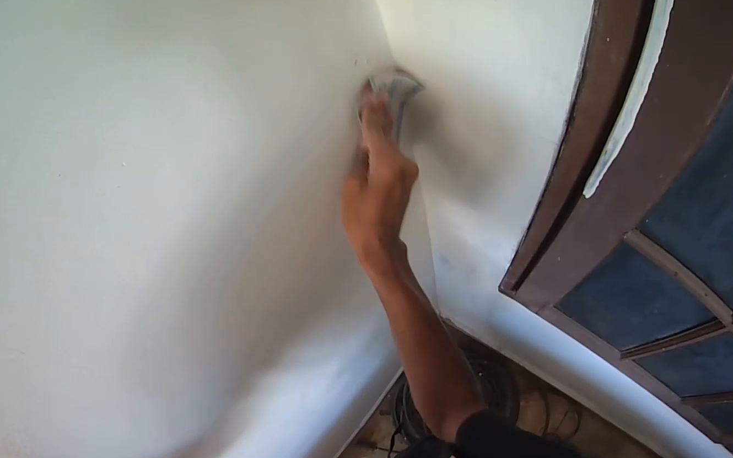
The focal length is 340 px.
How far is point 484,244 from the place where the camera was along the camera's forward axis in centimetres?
60.6

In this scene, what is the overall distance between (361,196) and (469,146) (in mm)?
167

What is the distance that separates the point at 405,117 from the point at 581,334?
1.912ft

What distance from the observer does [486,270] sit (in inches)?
27.95

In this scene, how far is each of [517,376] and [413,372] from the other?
4.012 feet

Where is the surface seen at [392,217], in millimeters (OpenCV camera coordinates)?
(24, -11, 318)

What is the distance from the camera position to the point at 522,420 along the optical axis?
119.3 centimetres

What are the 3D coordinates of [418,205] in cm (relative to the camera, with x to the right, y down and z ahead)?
(9.6, -4.4, 62.0)

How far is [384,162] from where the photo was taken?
300 millimetres

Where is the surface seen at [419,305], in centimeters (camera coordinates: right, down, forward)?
(5.5, 7.6, 33.4)

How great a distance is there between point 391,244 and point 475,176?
18.9cm

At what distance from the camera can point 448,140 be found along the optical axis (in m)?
0.402

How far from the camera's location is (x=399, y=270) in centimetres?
33.2

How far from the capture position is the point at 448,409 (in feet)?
1.114

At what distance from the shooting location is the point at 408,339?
0.340m

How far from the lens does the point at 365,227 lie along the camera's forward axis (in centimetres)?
31.6
